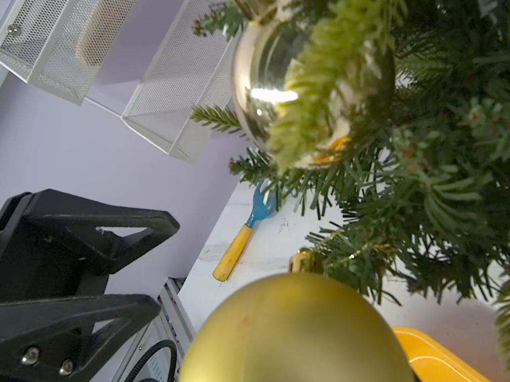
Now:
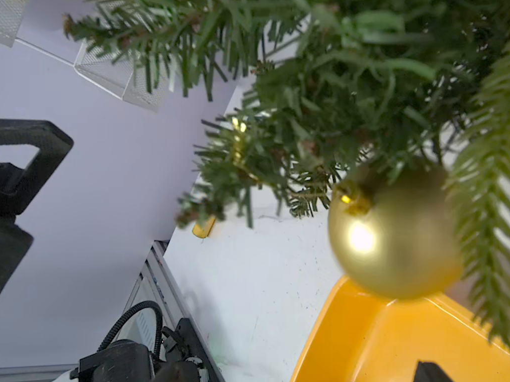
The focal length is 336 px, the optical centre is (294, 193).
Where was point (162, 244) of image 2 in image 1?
[176, 281]
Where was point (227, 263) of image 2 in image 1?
hidden
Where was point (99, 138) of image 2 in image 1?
[133, 180]
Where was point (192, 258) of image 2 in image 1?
[209, 299]
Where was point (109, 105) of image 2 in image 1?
[146, 152]
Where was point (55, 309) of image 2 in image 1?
hidden
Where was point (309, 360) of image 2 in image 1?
out of view
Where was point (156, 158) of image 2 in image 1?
[181, 200]
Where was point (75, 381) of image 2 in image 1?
out of view
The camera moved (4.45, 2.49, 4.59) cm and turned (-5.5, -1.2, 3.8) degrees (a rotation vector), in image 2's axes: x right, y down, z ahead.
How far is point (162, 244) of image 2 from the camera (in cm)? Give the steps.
In image 1: (176, 281)
Lens distortion: small
Corrected for the turn = (176, 281) rotated by (5.5, 1.2, -3.8) degrees = (191, 254)
Shift in x = 191 − 162 = 29 px
Pixels from centre = 191 − 294 = -103 px
Depth = (focal length × move right − pixels from centre × move ahead) ÷ shift = (336 × 4.45 − (-103) × 4.59) ÷ 29 = (1495.2 − (-472.77)) ÷ 29 = 1967.97 ÷ 29 = 67.9 cm
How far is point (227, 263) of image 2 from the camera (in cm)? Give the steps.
In image 1: hidden, so can't triangulate
Estimated depth ≈ 49.4 cm
